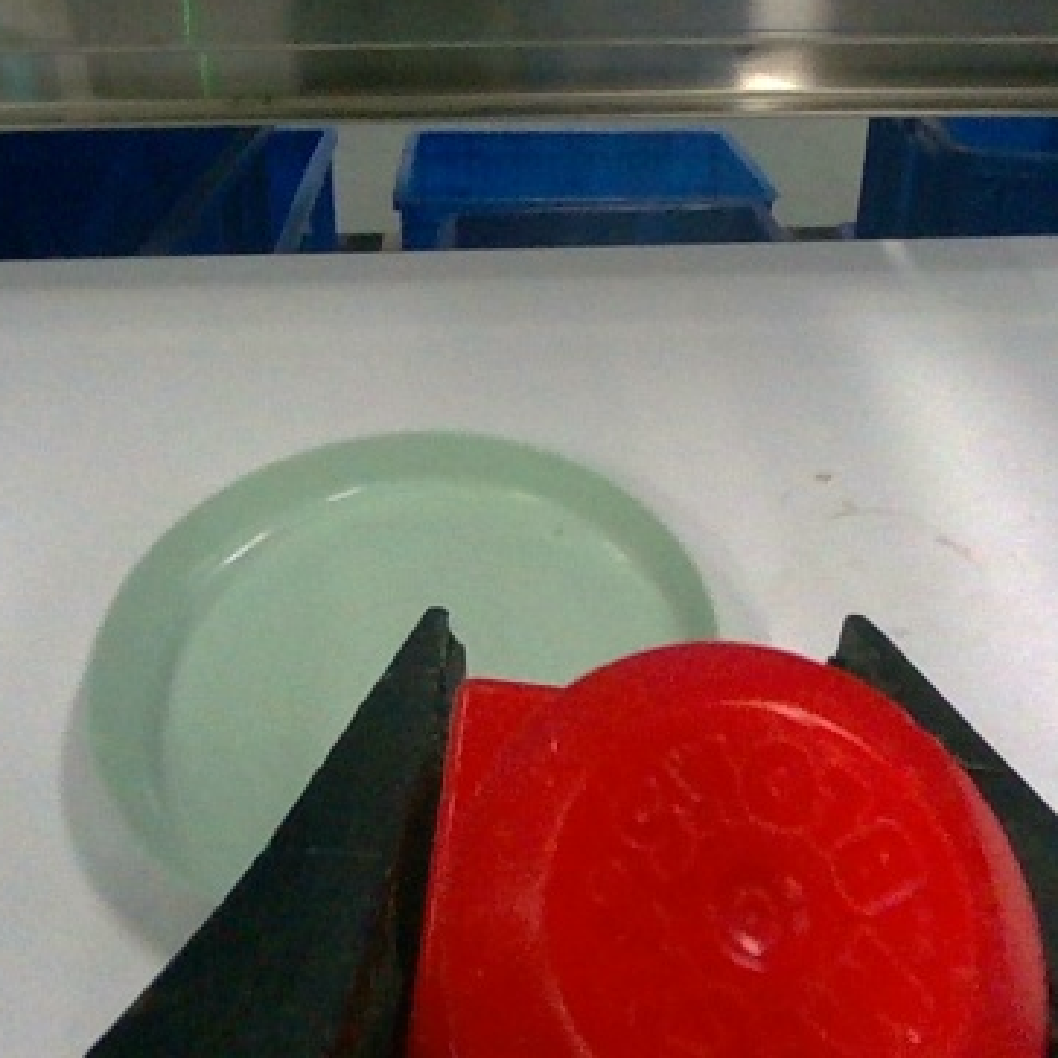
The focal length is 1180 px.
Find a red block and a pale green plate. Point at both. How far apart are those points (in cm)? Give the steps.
Red block: at (724, 872), depth ≈ 6.3 cm
Pale green plate: at (383, 590), depth ≈ 37.3 cm
Offset across the image ≈ 7.1 cm
Depth offset = 37.3 − 6.3 = 31.0 cm
Distance = √(offset across the image² + depth offset²) = √(7.1² + 31.0²) = 31.8 cm
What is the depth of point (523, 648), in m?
0.355
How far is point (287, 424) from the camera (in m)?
0.451
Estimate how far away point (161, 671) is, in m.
0.347
